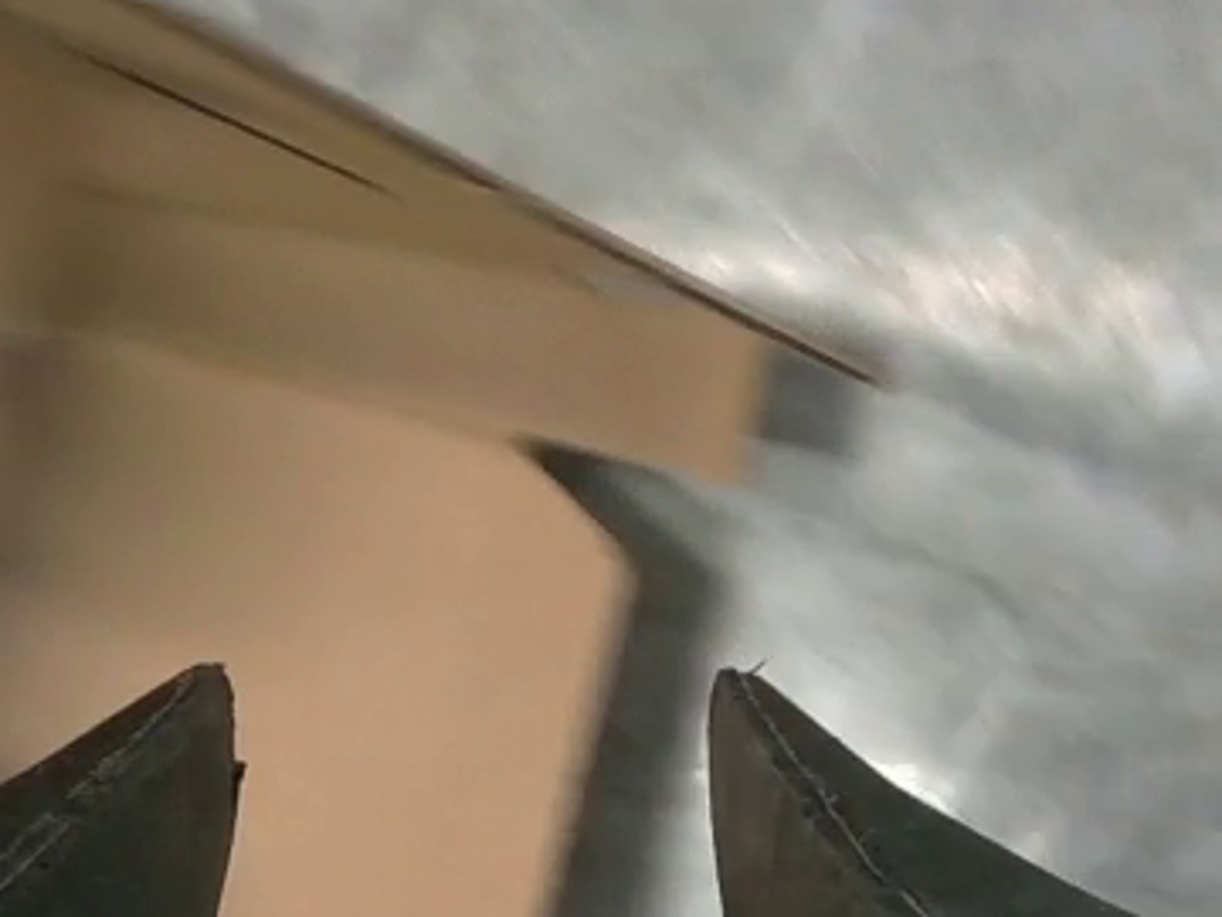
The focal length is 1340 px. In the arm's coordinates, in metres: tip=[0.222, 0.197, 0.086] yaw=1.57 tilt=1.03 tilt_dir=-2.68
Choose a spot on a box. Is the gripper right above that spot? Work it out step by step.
Box: pixel (252, 351)
Where the gripper would land: (791, 652)
Error right in the image ≈ -0.121 m
Error up in the image ≈ 0.058 m
Image right, in the arm's axes = (cos(yaw), sin(yaw)) = (cos(1.57), sin(1.57)) = (0.001, 1.000)
Image up, in the arm's axes = (-sin(yaw), cos(yaw)) = (-1.000, 0.001)
Move = error right × image right + error up × image up = -0.121 × (0.001, 1.000) + 0.058 × (-1.000, 0.001) = (-0.058, -0.121) m
New position = tip + move = (0.222, 0.197) + (-0.058, -0.121) = (0.164, 0.076) m
Length of the move = √((-0.058)² + (-0.121)²) = 0.134 m
Lined up (within 0.02 m)? 0.134 ≥ 0.02, so no
